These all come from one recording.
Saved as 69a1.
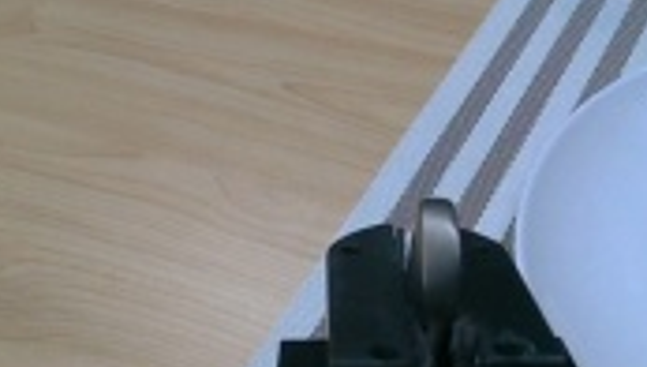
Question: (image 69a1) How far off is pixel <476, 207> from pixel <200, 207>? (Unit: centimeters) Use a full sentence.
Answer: A string stretched from pixel <200, 207> to pixel <476, 207> would measure 11.5 centimetres.

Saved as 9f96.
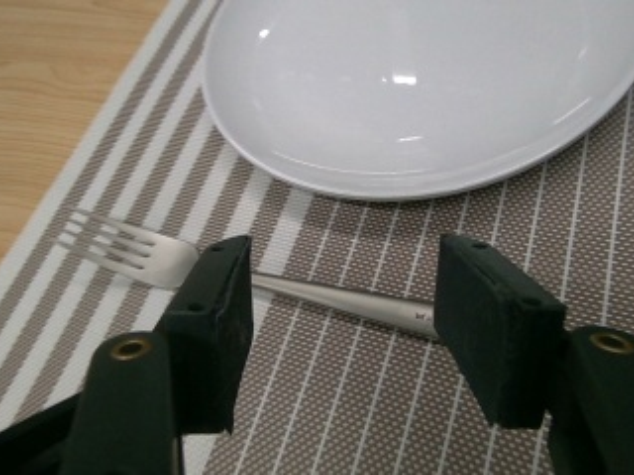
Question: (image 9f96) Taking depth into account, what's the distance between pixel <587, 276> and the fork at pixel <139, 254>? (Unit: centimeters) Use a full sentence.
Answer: The direct distance between pixel <587, 276> and the fork at pixel <139, 254> works out to 18.0 centimetres.

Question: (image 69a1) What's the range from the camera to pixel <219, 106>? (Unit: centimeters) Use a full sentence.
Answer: Relative to the camera, pixel <219, 106> sits at a depth of 38.7 centimetres.

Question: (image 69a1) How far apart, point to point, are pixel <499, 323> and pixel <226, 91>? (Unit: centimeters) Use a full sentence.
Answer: distance from pixel <499, 323> to pixel <226, 91> is roughly 32.3 centimetres

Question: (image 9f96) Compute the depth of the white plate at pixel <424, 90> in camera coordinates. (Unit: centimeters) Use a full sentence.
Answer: Relative to the camera, the white plate at pixel <424, 90> sits at a depth of 19.6 centimetres.

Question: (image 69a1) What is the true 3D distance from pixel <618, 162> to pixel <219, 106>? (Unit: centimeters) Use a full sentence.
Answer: Measured in 3D, the distance from pixel <618, 162> to pixel <219, 106> is 18.3 centimetres.

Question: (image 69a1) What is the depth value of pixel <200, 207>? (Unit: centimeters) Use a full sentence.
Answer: The camera is separated from pixel <200, 207> by 34.2 centimetres.

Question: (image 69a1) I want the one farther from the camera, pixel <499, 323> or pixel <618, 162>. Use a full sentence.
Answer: Comparing how far pixel <499, 323> and pixel <618, 162> are from the camera, the farther is pixel <618, 162>.

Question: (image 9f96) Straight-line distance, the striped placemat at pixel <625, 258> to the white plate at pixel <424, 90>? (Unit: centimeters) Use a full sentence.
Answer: From the striped placemat at pixel <625, 258> to the white plate at pixel <424, 90> it is 10.5 centimetres.

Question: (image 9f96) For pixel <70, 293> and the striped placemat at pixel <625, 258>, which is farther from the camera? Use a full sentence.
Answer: Comparing pixel <70, 293> with the striped placemat at pixel <625, 258>, the object at greater depth is pixel <70, 293>.

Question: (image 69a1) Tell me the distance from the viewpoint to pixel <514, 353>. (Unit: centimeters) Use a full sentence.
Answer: From where the picture was taken, pixel <514, 353> is about 7.5 centimetres away.

